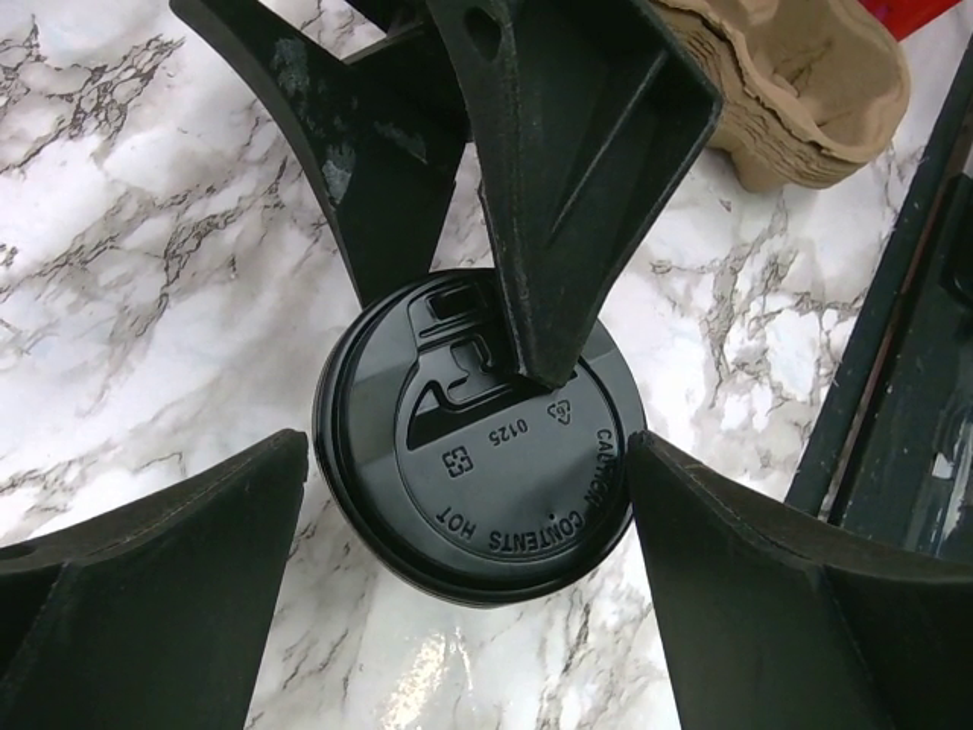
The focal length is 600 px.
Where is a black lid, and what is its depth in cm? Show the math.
Pixel: (478, 478)
Opposite edges: (409, 288), (559, 587)
Size in pixels = √((559 − 409)² + (587 − 288)²) = 335 px
Actual size ≈ 8.4 cm
Depth = focal length × actual size / size in pixels = 600 × 8.4 / 335 = 15.0 cm
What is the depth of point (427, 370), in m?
0.15
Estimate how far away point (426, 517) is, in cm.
14.1
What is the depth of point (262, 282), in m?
0.26
